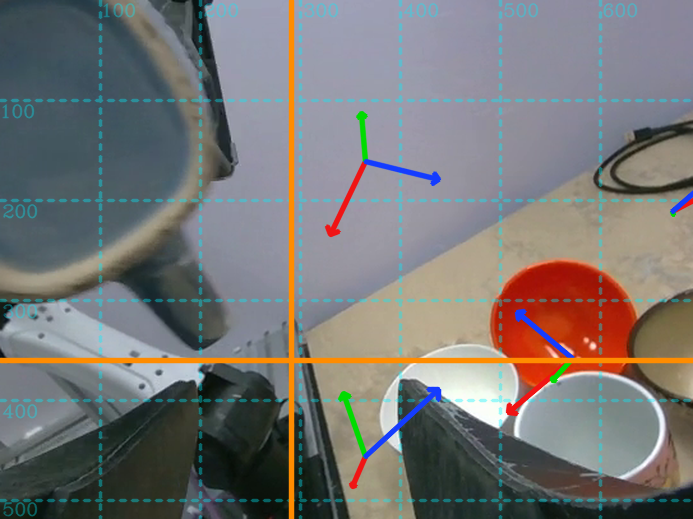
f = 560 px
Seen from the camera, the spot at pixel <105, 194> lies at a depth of 79 mm.
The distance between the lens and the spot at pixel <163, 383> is 460 mm.
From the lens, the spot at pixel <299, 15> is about 635 mm away.
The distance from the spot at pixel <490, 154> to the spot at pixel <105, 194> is 715 mm.
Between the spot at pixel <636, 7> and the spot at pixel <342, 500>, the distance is 670 mm.
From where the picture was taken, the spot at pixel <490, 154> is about 746 mm away.
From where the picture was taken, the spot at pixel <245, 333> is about 793 mm away.
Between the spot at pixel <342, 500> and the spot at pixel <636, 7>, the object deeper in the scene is the spot at pixel <636, 7>.
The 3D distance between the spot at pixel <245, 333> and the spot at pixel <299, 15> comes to 431 mm.
